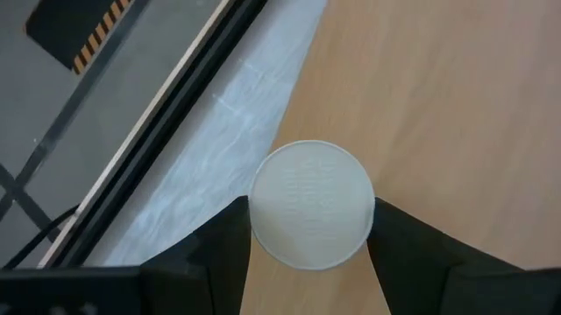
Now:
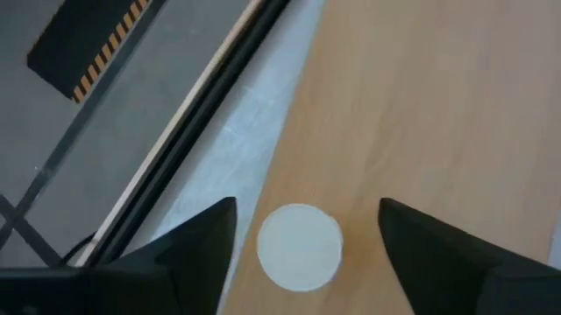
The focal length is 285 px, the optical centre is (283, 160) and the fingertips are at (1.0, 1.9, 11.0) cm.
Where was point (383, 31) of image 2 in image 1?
out of view
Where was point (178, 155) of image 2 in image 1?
[167, 127]
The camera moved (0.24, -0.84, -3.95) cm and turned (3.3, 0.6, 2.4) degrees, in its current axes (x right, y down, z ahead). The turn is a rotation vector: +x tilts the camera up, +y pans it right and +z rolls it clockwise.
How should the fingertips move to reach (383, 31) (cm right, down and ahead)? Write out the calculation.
In image 1: out of view, so can't triangulate
Depth by eye ≈ 22.9 cm
Right of the camera = (x - centre x) · depth / focal length = (383 - 283) · 22.9 / 285 = 8.0 cm
Down from the camera = (y - centre y) · depth / focal length = (31 - 160) · 22.9 / 285 = -10.4 cm
From the fingertips = (right, down, depth) - fingertips = (8.0, -10.4, 22.9) - (1.0, 1.9, 11.0) = (7.0, -12.3, 11.9) cm
Would the fingertips close on that exact spot? no
